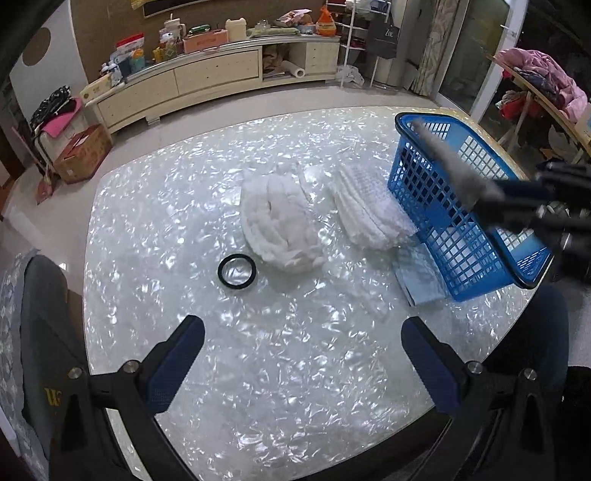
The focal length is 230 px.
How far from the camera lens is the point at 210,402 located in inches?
7.90

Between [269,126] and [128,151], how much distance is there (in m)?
1.23

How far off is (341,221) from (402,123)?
158 mm

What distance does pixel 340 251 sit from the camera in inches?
12.00

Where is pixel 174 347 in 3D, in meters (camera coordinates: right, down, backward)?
(-0.049, 0.042, -0.077)

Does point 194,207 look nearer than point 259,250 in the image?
No

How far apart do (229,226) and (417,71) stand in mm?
2269

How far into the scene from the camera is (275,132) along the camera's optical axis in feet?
1.43

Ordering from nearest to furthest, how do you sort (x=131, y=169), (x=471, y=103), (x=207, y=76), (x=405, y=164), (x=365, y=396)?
(x=365, y=396), (x=405, y=164), (x=131, y=169), (x=207, y=76), (x=471, y=103)

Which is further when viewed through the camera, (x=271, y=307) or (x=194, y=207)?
(x=194, y=207)

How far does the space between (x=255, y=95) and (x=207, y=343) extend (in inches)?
64.90

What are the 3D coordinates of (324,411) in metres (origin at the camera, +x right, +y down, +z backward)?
(0.031, 0.188, -0.204)

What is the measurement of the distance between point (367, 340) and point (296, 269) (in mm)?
121

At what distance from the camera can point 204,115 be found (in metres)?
1.26

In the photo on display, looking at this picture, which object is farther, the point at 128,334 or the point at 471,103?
the point at 471,103

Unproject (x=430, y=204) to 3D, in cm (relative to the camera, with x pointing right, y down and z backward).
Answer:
(17.1, -4.7, -25.7)

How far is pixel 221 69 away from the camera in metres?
1.15

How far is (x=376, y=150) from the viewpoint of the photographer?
1.391 ft

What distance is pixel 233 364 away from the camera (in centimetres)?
22.7

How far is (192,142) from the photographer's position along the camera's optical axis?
16.43 inches

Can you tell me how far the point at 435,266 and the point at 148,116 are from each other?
171.9cm

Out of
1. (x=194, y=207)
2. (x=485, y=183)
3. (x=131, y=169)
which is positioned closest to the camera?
(x=485, y=183)

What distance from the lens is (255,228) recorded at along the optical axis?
0.30m
